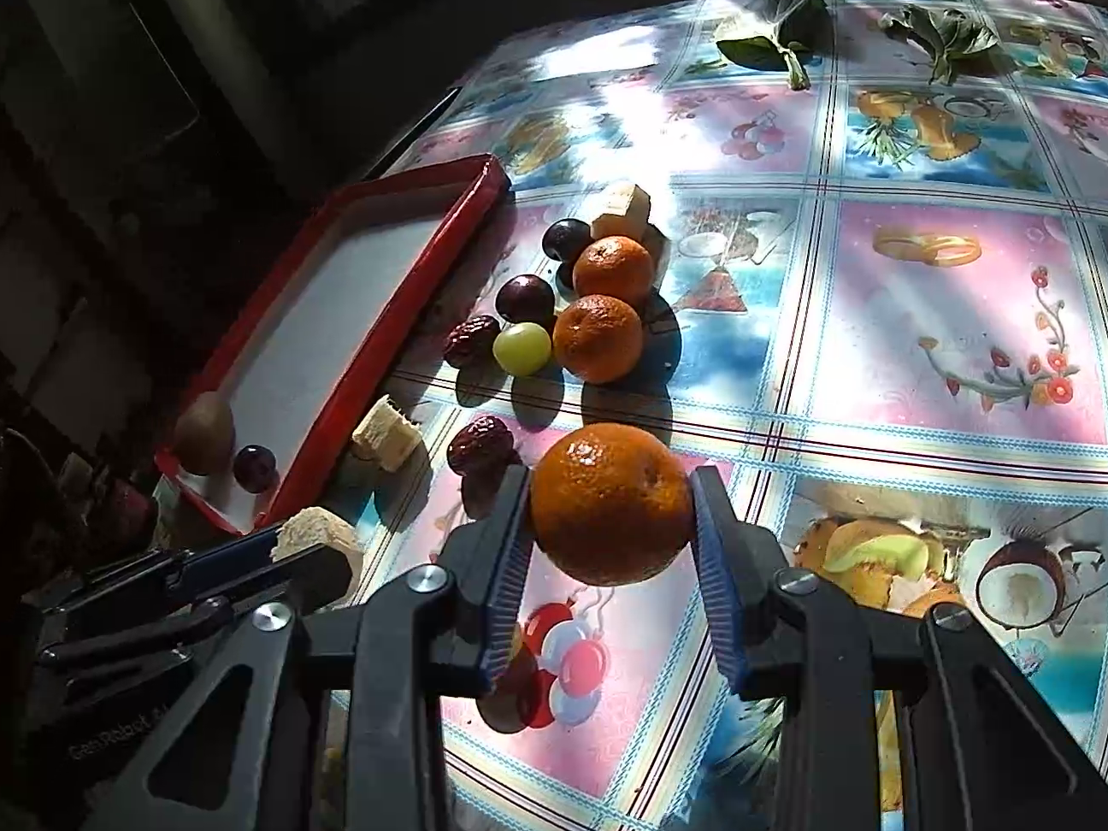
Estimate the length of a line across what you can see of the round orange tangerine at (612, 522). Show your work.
Physical span: about 3.5 cm
Opposite edges: (595, 424), (624, 585)
Apparent span = sqrt((624 - 595)^2 + (585 - 424)^2) = 164 px
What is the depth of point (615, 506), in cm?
9.9
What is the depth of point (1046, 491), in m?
0.13
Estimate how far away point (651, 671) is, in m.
0.14
